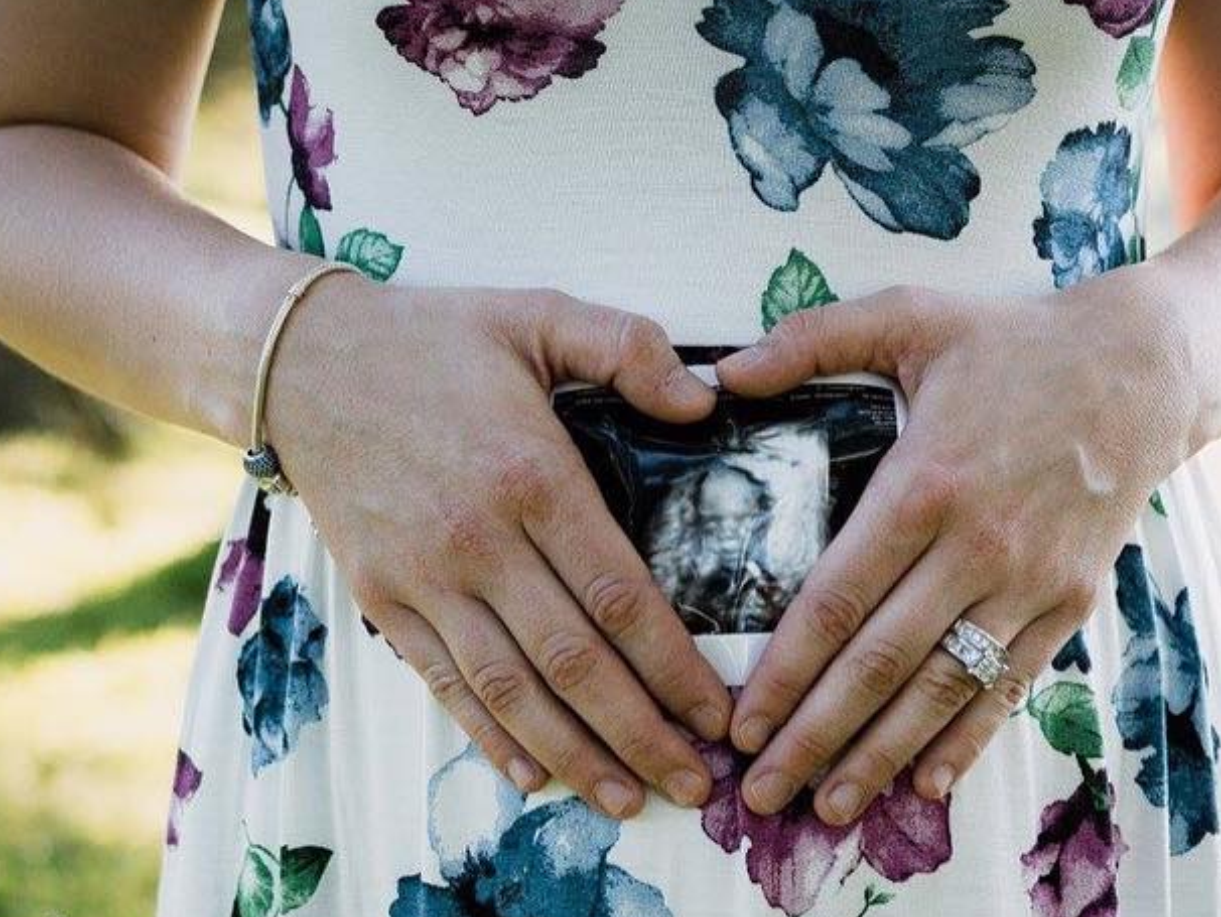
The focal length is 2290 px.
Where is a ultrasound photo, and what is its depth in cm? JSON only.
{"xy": [732, 492], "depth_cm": 60.3}
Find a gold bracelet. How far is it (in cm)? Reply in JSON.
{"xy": [256, 440], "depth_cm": 64.1}
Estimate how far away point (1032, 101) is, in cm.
65.0
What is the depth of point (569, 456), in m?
0.590
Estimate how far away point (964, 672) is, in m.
0.603
